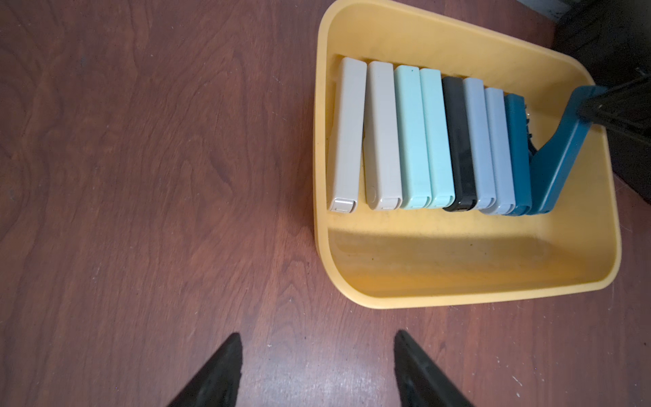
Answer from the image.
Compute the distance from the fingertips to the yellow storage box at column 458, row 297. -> ~14.8 centimetres
